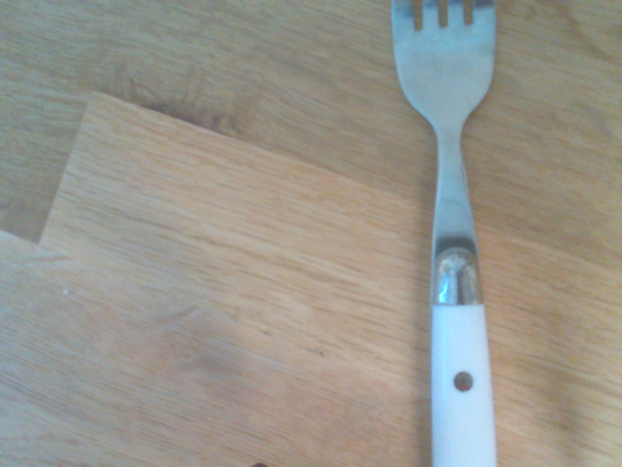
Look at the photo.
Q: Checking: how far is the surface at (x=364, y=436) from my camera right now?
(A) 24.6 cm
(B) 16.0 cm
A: (B)
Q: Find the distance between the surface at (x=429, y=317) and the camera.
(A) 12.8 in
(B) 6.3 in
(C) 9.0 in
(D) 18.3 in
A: (B)
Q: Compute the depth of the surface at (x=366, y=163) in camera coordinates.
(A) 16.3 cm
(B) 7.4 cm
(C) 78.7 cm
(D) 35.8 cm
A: (A)
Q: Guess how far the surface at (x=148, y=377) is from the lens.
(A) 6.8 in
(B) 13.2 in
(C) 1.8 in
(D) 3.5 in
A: (A)
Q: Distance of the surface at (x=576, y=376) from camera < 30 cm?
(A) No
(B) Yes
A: (B)
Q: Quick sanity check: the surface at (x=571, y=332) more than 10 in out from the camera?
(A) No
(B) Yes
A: (A)
